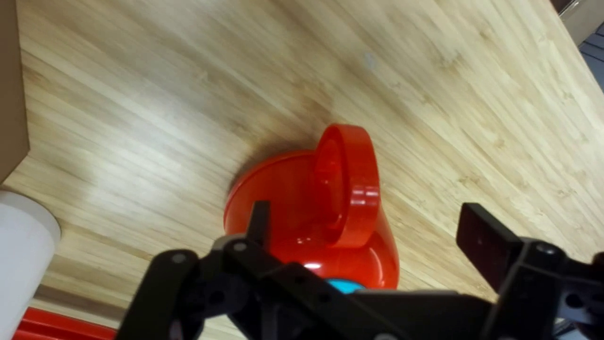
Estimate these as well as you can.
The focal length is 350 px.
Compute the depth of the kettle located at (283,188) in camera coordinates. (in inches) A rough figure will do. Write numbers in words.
eight inches
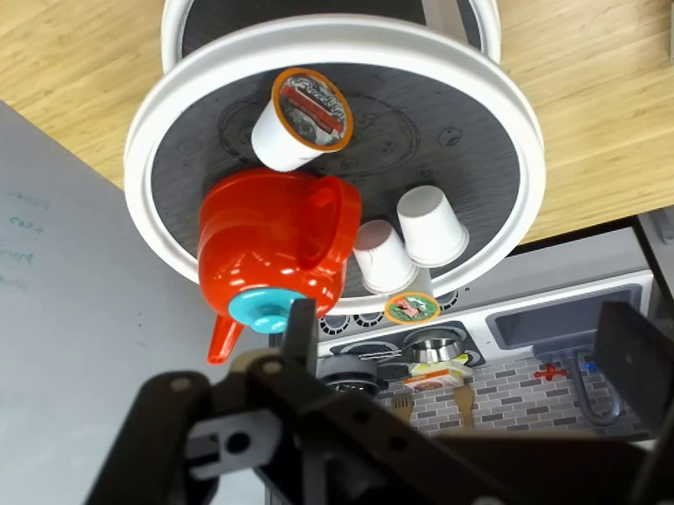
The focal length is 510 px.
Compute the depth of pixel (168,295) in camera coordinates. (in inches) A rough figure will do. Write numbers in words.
forty-seven inches
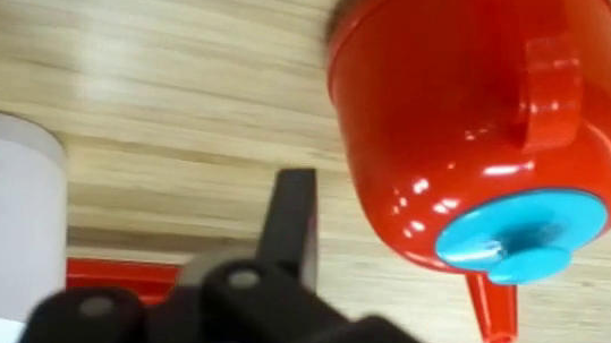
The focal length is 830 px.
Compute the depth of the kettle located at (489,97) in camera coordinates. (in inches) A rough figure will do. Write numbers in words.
ten inches
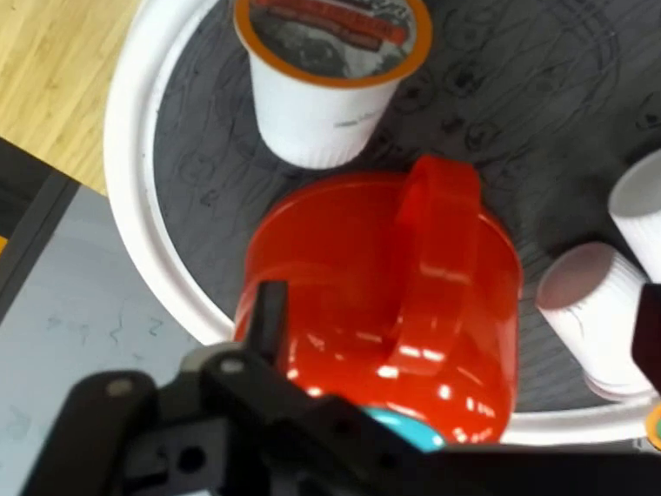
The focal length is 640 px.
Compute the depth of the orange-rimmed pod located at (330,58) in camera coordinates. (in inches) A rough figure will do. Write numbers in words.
six inches
